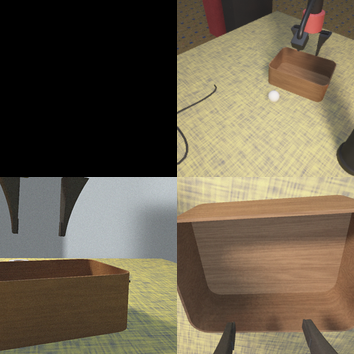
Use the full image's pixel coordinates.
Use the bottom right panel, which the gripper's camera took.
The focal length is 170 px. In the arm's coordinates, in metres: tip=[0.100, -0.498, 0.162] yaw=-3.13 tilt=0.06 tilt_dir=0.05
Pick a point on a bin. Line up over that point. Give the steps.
Bin: at (275, 263)
Spot straight below the gripper: (265, 258)
Gap right in the image ≈ 0.015 m
Gap up in the image ≈ -0.008 m
Image right, in the arm's axes = (cos(yaw), sin(yaw)) = (cos(-3.13), sin(-3.13)) = (-1.000, -0.012)
Image up, in the arm's axes = (-sin(yaw), cos(yaw)) = (0.012, -1.000)
Move = gap right · image right + gap up · image up = 0.015 · (-1.000, -0.012) + (-0.008) · (0.012, -1.000) = (-0.015, 0.008) m
New position = tip + move = (0.100, -0.498) + (-0.015, 0.008) = (0.085, -0.490) m
Distance to move = √((-0.015)² + 0.008²) = 0.017 m
Lined up before the move (within 0.02 m)? 0.017 < 0.02, so yes
